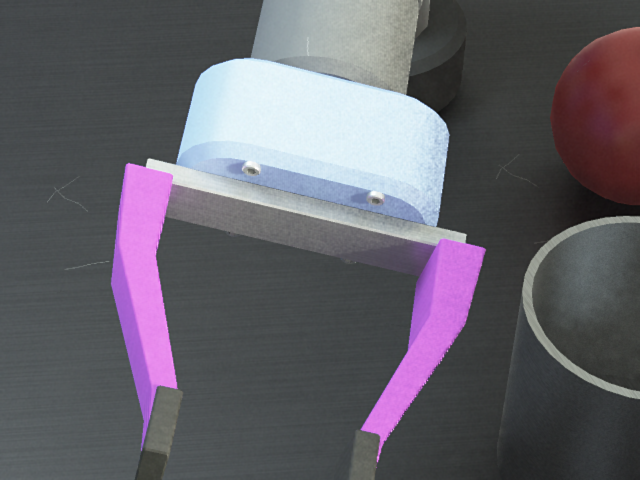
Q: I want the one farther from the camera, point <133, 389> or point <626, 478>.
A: My answer is point <133, 389>.
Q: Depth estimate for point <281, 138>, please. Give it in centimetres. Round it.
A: It's roughly 39 centimetres from the lens.
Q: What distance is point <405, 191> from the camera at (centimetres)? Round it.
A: About 39 centimetres from the camera.
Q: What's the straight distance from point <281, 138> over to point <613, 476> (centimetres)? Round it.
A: My estimate is 16 centimetres.
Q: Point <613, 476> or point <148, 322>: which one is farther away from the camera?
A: Probably point <613, 476>.
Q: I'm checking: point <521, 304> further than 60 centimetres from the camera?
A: No
